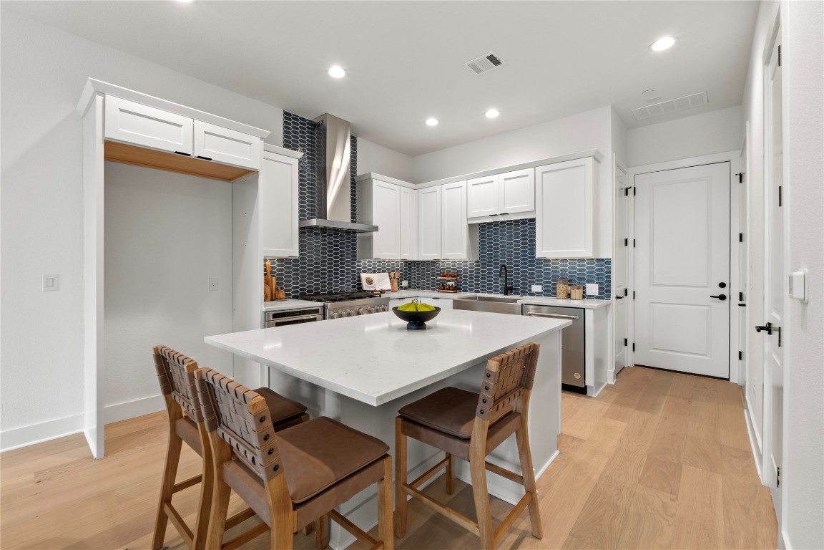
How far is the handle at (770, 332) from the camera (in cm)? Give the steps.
Edges: (754, 326), (781, 345)
Physical size ~ 17.7 cm
Size in pixels = sqrt((781 - 754)**2 + (345 - 326)**2) = 33 px
Focal length ~ 340 px
Distance from the camera = focal length * physical size / size in pixels = 340 * 17.7 / 33 = 182.4 cm
